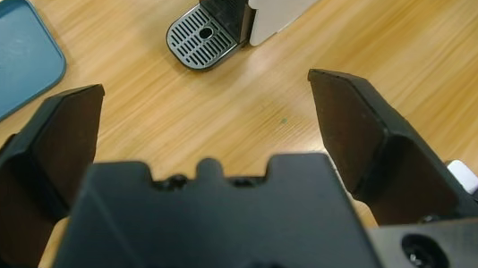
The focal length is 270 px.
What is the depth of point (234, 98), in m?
0.364
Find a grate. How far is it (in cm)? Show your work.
Position in the image: (198, 41)
Endpoints: (178, 18), (218, 62)
Size in the image = √((218 - 178)² + (62 - 18)²) = 59 px
Actual size ≈ 8.4 cm
Depth = focal length · actual size / size in the image = 270 · 8.4 / 59 = 38.4 cm
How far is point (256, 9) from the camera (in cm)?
28.9
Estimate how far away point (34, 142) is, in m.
0.075
